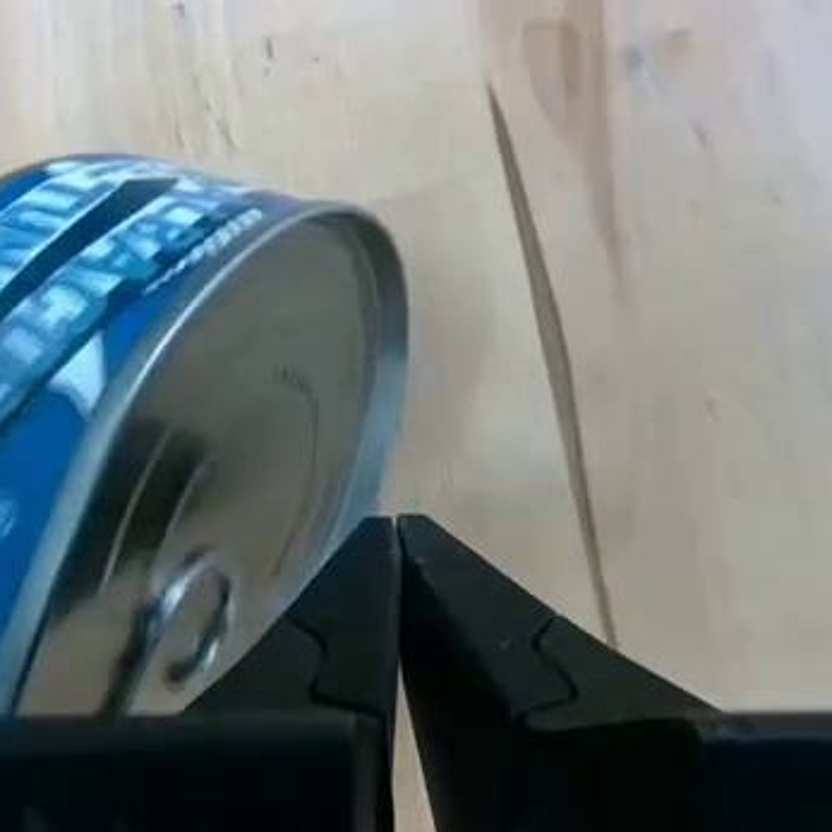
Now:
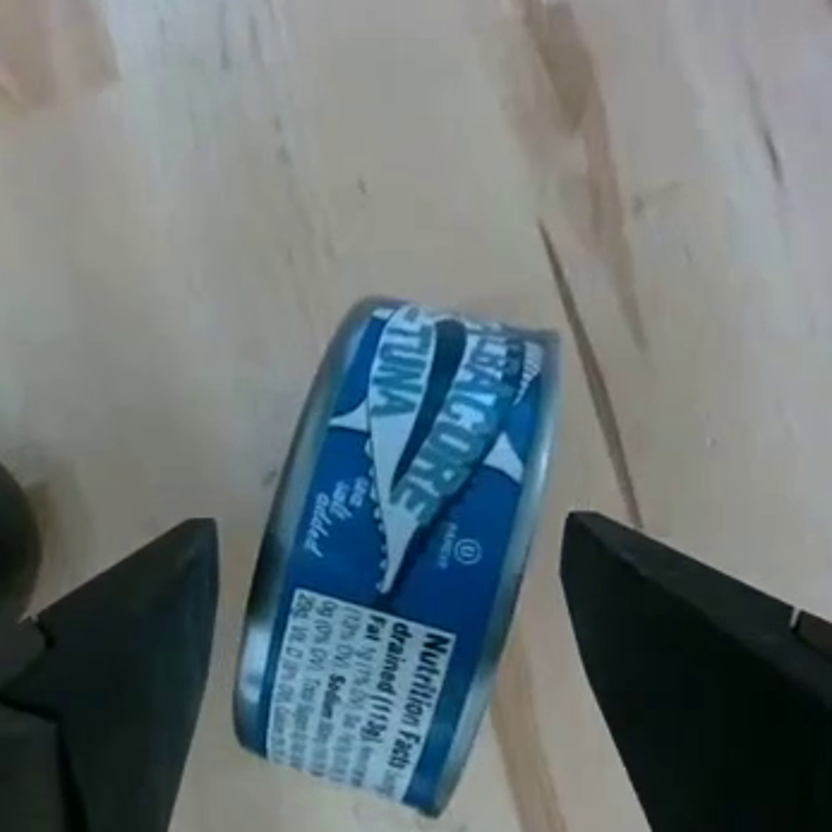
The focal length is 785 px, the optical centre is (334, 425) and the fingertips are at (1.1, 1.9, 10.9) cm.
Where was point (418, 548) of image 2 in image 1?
out of view
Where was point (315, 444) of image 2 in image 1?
out of view
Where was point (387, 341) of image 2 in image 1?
[27, 200]
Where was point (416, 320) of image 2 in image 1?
[102, 176]
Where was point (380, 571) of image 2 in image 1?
out of view
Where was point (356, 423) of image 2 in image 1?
out of view
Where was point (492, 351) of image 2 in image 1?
[175, 218]
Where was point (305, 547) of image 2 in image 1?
out of view
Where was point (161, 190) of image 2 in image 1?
[49, 58]
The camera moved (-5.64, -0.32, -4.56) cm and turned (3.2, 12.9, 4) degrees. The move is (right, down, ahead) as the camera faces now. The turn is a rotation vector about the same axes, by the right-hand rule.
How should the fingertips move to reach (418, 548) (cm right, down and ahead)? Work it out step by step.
In image 1: out of view, so can't triangulate
Depth by eye ≈ 10.0 cm
Right of the camera = (x - centre x) · depth / focal length = (418 - 334) · 10.0 / 785 = 1.1 cm
Down from the camera = (y - centre y) · depth / focal length = (548 - 425) · 10.0 / 785 = 1.6 cm
Offset = (right, down, depth) - fingertips = (1.1, 1.6, 10.0) - (1.1, 1.9, 10.9) = (0.0, -0.3, -0.9) cm
If I closed now, would that point be between the fingertips? yes
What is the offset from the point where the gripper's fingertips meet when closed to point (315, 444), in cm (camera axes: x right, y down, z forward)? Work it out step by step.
In image 1: out of view, so can't triangulate
Depth by eye ≈ 10.5 cm
Right of the camera = (x - centre x) · depth / focal length = (315 - 334) · 10.5 / 785 = -0.3 cm
Down from the camera = (y - centre y) · depth / focal length = (444 - 425) · 10.5 / 785 = 0.3 cm
Offset = (right, down, depth) - fingertips = (-0.3, 0.3, 10.5) - (1.1, 1.9, 10.9) = (-1.4, -1.6, -0.4) cm
If I closed now, would that point be between the fingertips? maybe
